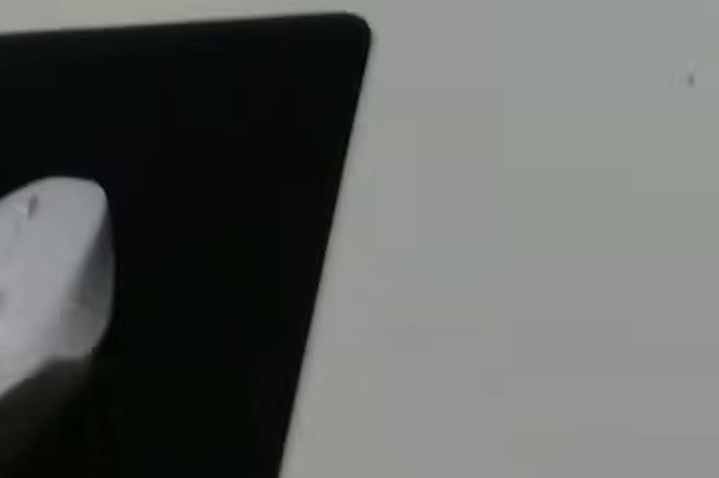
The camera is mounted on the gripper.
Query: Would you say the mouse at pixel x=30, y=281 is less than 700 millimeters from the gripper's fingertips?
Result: Yep.
